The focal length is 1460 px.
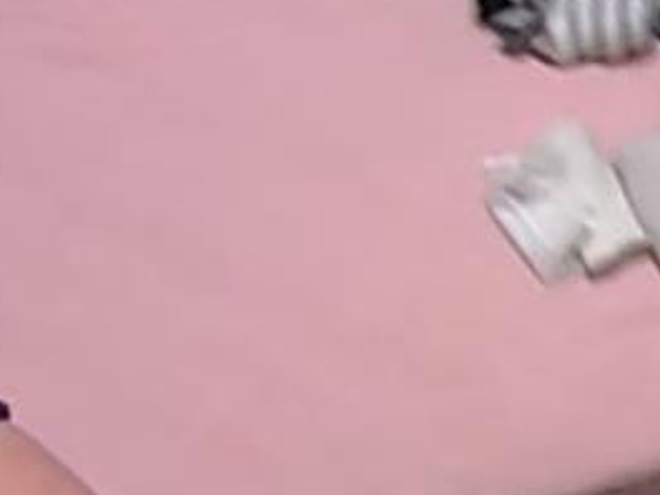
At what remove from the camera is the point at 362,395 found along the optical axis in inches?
39.15

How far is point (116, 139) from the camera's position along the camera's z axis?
1.098 metres

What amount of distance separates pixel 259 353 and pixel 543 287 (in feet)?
0.668

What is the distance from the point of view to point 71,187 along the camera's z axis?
1076 millimetres

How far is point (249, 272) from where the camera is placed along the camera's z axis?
1041 mm

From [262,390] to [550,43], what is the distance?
13.64 inches

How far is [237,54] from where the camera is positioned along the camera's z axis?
1.141 meters

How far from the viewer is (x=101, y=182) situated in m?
1.076

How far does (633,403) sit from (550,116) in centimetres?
23.6

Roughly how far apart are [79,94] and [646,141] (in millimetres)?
428

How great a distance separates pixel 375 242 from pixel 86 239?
203mm

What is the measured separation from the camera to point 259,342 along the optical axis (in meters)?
1.015

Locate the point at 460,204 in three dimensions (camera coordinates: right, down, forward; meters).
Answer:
(0.095, -0.031, 1.056)

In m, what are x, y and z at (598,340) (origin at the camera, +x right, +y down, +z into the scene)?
(0.187, 0.065, 1.009)

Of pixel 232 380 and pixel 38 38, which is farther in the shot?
pixel 38 38

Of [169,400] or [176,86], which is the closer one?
[169,400]

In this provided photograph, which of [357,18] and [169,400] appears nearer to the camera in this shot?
[169,400]

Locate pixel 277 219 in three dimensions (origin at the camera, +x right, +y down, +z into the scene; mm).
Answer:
(-38, -20, 1062)

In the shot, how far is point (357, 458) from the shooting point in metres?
0.977

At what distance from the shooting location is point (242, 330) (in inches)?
40.13

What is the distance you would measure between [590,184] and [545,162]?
0.127 feet
